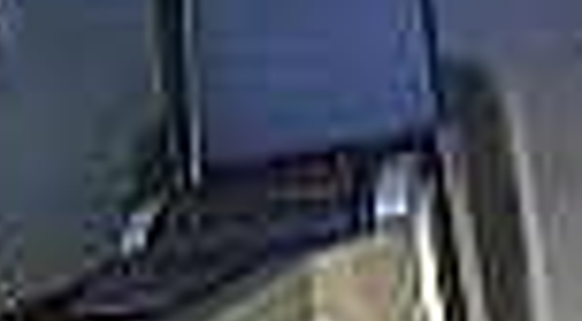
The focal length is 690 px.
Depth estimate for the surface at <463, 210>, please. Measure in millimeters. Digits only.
372

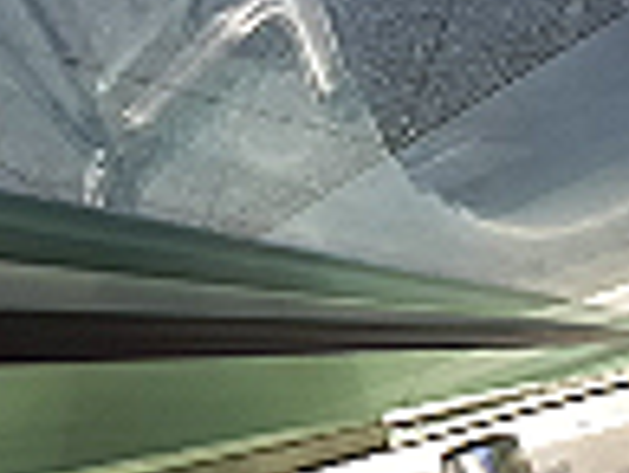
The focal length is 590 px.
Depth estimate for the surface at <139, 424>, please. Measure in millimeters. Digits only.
142

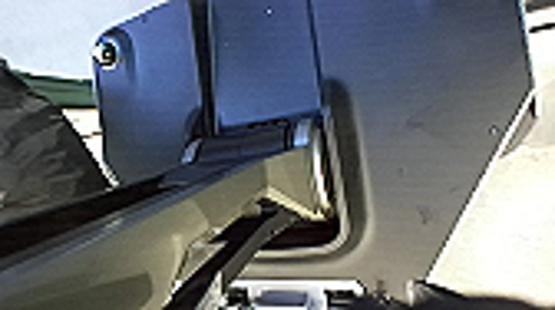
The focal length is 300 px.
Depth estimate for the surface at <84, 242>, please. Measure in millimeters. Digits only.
116

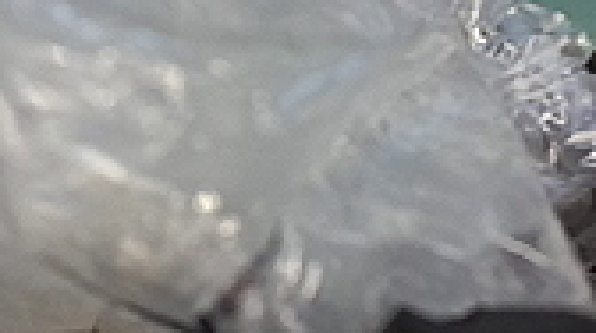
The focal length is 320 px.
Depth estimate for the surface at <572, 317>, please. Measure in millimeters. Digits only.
62

